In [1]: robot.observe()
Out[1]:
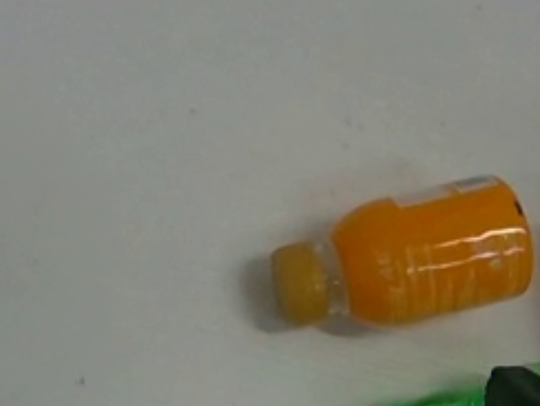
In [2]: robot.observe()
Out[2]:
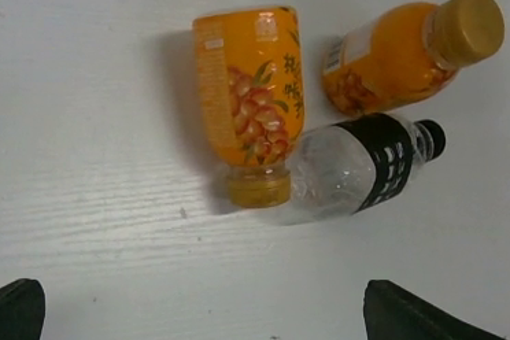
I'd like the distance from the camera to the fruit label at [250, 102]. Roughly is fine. 12 inches
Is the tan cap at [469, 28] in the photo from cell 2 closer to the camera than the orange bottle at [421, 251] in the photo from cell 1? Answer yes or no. Yes
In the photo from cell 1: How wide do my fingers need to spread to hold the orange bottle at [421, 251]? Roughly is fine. 2 inches
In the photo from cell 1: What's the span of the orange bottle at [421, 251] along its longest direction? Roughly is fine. 5 inches
